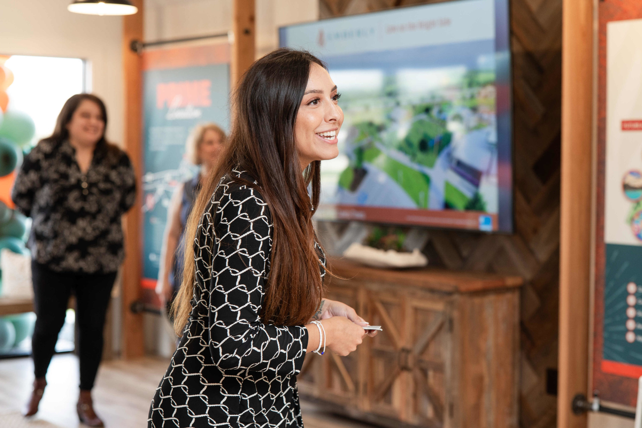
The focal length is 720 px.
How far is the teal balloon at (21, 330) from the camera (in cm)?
545.3
